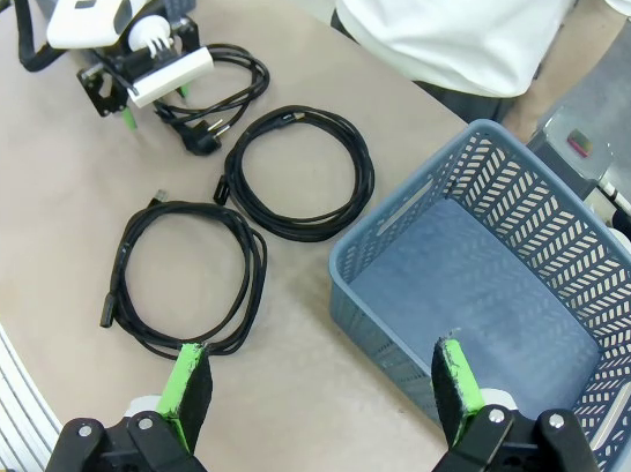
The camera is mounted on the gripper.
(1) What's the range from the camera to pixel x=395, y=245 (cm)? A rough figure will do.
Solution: Estimated at 44 cm.
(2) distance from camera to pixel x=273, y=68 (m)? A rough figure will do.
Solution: 0.54 m.
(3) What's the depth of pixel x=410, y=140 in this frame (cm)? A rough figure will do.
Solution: It's 50 cm away.
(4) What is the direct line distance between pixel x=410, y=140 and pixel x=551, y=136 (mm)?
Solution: Around 974 mm.
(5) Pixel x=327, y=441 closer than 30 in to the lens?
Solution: Yes
